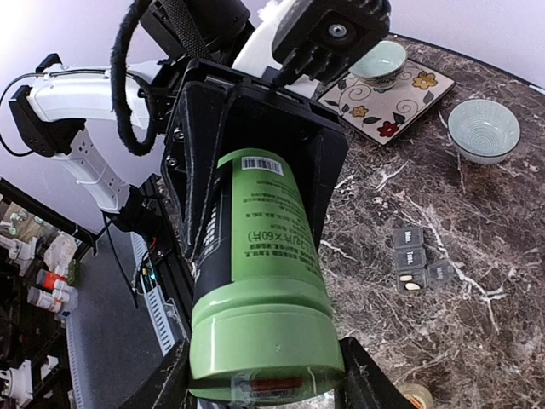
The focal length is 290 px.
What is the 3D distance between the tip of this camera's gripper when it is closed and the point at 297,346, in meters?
0.028

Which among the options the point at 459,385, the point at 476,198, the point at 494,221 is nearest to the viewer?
the point at 459,385

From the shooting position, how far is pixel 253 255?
9.3 centimetres

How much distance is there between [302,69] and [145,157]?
74.1 cm

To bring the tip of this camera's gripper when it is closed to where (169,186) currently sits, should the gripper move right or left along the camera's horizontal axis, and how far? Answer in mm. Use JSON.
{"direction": "left", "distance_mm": 52}

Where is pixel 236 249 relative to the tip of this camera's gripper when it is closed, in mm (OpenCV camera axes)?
(-10, -37, 3)

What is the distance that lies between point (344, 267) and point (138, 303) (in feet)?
1.442

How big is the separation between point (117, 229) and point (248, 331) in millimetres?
806

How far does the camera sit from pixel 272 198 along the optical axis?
11.2cm

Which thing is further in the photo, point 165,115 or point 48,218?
point 48,218

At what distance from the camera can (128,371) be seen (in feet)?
1.603

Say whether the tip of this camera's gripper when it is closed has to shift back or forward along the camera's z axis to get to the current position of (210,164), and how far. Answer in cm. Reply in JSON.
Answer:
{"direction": "forward", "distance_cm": 2.9}

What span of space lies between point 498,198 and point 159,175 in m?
0.810

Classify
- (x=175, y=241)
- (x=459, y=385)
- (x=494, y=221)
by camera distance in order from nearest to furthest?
(x=459, y=385), (x=494, y=221), (x=175, y=241)

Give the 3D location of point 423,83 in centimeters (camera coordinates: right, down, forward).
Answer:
(30.0, -23.0, 46.2)

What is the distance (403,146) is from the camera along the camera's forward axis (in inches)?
17.21

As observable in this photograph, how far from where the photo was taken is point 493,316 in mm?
257

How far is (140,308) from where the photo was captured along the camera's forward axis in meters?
0.556

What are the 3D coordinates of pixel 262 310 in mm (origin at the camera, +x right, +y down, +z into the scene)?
(0, 29, 77)

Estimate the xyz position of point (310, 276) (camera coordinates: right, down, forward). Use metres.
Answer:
(0.015, 0.023, 0.093)

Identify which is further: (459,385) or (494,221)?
(494,221)

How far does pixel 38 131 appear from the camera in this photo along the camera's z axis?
29.7cm

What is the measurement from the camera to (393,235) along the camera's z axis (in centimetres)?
37.9

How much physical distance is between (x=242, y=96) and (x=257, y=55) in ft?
0.100

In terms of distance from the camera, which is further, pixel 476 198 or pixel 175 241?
pixel 175 241

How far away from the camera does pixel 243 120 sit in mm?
151

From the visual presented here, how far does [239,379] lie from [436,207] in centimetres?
38.7
